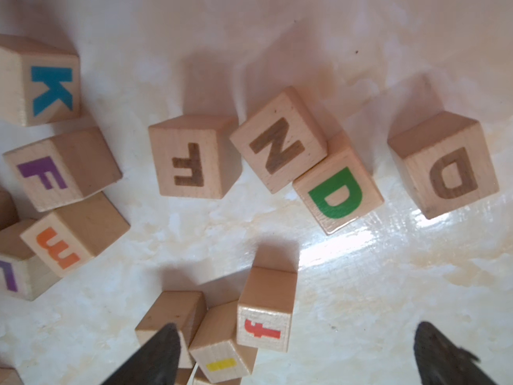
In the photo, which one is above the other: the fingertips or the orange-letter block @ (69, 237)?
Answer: the orange-letter block @ (69, 237)
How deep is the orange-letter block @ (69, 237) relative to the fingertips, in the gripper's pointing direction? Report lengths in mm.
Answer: 46
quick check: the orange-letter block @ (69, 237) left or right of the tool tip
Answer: left
